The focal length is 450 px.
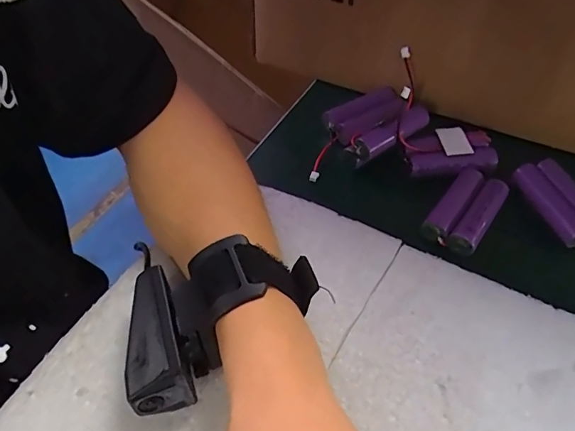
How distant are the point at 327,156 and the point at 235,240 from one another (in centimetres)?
20.4

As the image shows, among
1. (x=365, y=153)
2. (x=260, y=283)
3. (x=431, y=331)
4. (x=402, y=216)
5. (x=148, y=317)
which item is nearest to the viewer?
(x=260, y=283)

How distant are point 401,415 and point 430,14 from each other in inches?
9.82

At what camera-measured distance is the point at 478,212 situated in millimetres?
300

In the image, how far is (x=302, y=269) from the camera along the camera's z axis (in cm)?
22.6

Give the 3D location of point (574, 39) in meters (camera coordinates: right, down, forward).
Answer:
(0.145, -0.089, 0.227)

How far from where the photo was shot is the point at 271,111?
0.656m

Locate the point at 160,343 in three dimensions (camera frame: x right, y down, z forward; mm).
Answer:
(-59, 59, 209)

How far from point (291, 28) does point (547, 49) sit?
0.206 metres

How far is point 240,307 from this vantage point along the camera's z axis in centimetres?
19.4

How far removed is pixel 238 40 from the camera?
2.709 ft

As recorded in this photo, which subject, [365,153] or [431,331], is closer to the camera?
[431,331]

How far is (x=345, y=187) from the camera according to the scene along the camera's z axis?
15.54 inches

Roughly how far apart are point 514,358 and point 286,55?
307 millimetres

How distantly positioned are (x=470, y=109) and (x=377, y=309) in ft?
0.930

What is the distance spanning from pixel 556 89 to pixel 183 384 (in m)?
0.324

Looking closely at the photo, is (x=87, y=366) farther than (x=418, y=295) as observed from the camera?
No

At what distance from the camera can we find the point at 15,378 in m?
0.252

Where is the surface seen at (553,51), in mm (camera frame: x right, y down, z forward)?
(157, -97, 264)

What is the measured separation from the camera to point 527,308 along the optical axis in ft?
0.874

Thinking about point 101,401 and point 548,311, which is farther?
point 548,311

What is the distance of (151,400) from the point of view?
0.204 meters

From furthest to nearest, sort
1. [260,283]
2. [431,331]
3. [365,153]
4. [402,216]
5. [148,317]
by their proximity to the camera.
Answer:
[402,216]
[365,153]
[431,331]
[148,317]
[260,283]
